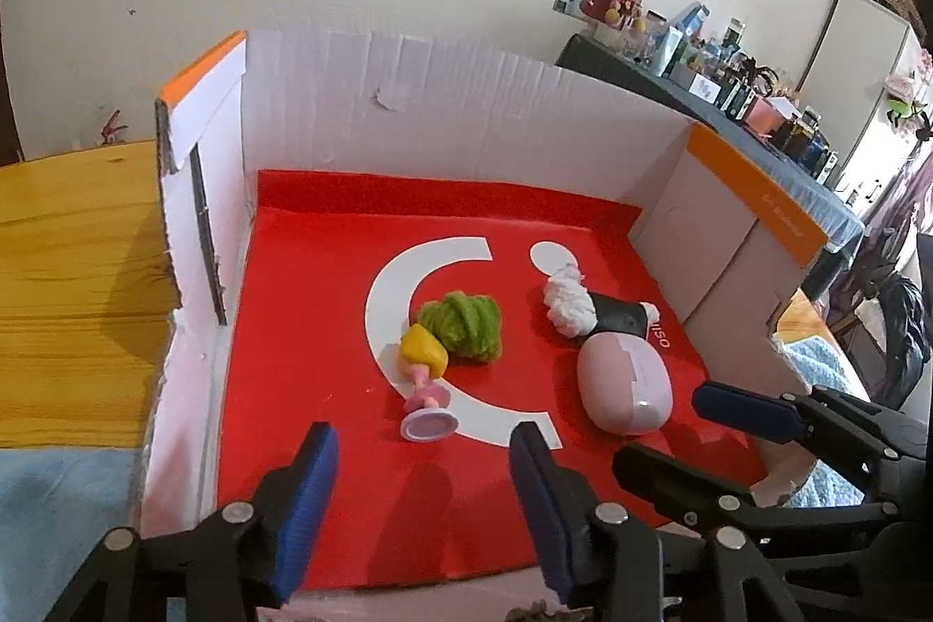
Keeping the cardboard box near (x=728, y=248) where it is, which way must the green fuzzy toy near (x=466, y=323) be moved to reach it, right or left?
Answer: right
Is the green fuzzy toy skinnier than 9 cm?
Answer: yes
